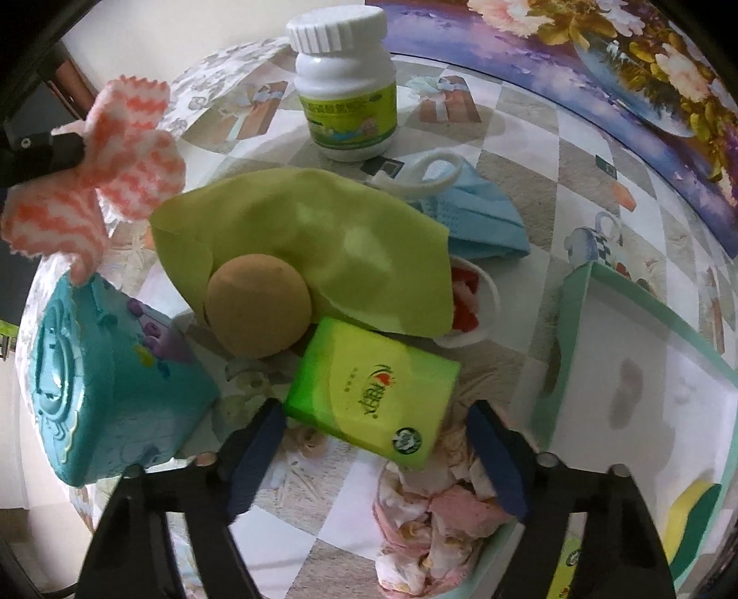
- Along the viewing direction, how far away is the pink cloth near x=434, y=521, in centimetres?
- Approx. 9.7 cm.
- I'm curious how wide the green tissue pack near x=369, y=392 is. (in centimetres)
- Approx. 6.2 cm.
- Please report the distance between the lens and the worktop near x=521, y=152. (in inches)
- Approx. 6.4 in.
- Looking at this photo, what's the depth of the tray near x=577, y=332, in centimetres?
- Approx. 10.0 cm.
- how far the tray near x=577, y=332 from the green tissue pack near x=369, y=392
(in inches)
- Approx. 3.7 in.
